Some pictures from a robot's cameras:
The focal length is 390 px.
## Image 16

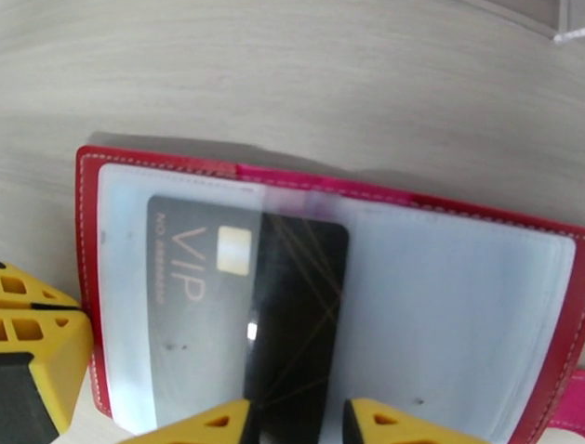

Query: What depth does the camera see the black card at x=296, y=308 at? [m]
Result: Roughly 0.092 m.
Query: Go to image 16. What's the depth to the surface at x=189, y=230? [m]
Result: The camera is 0.097 m from the surface at x=189, y=230.
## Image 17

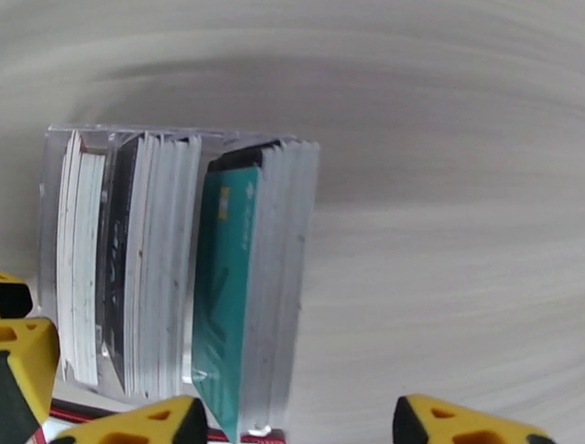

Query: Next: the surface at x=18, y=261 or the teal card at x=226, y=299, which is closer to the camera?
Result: It looks like the teal card at x=226, y=299 is nearer.
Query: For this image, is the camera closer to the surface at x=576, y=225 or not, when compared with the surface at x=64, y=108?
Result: No.
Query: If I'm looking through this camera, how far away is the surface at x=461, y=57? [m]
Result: Roughly 0.190 m from the viewpoint.
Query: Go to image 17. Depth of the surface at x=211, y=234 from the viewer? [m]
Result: Depth: 0.124 m.
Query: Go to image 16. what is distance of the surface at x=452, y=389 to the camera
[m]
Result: Close to 0.085 m.
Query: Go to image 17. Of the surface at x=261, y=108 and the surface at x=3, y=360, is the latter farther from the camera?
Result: No.
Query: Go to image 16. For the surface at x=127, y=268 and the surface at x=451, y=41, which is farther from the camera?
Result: Looks like the surface at x=127, y=268.
